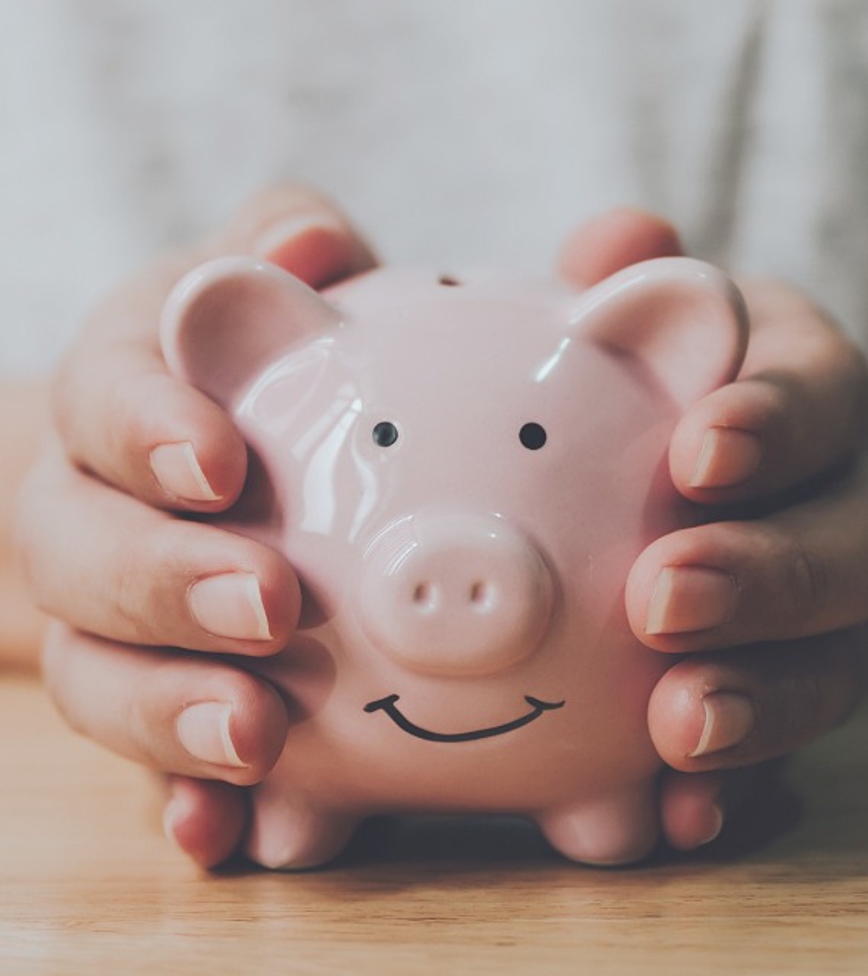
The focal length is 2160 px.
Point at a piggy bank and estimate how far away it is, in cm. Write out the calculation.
Pixel: (459, 532)
Endpoints: (450, 281), (469, 812)
Size in pixels = √((469 - 450)² + (812 - 281)²) = 531 px
Real size ≈ 7.0 cm
Distance = focal length · real size / size in pixels = 2160 · 7.0 / 531 = 28.5 cm
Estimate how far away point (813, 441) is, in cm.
30.4
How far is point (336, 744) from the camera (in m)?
0.287
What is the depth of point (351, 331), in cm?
29.2
